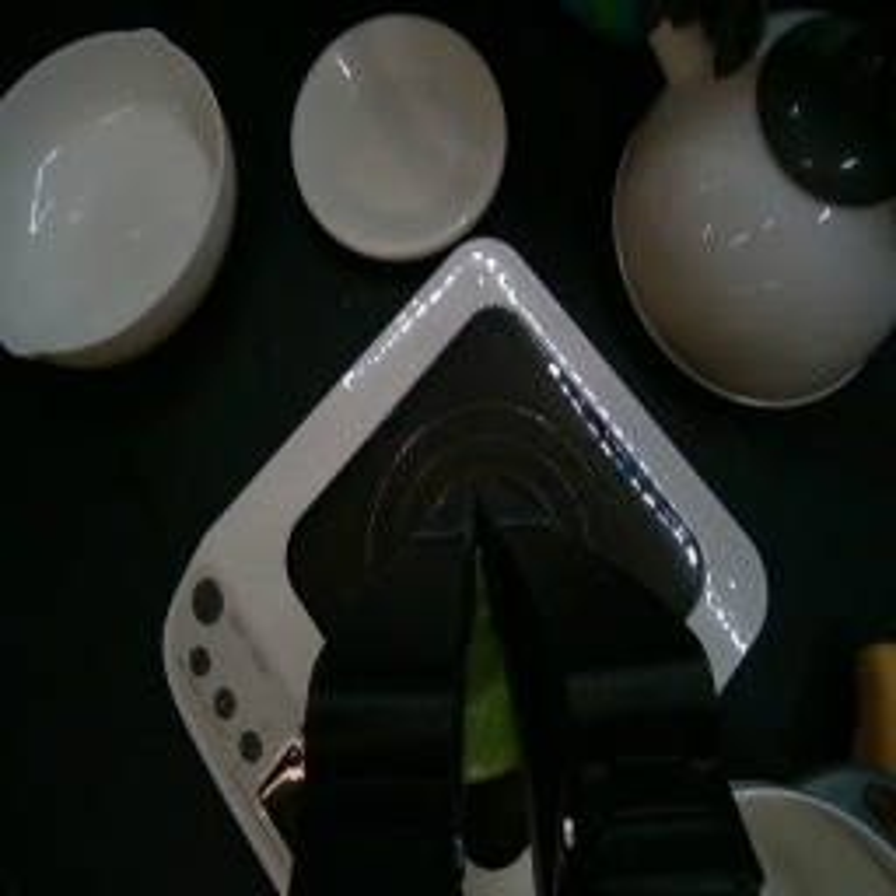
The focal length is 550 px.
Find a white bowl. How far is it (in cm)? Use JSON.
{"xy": [106, 194], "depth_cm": 24.5}
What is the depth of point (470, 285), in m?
0.206
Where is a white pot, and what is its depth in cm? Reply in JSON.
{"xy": [771, 211], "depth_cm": 18.6}
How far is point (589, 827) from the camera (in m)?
0.067
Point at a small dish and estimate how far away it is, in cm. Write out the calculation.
Pixel: (407, 127)
Opposite edges: (292, 138), (505, 138)
Apparent size = 505 - 292 = 213 px
Actual size ~ 9.6 cm
Depth = focal length * actual size / apparent size = 550 * 9.6 / 213 = 24.8 cm
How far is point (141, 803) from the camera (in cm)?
19.1
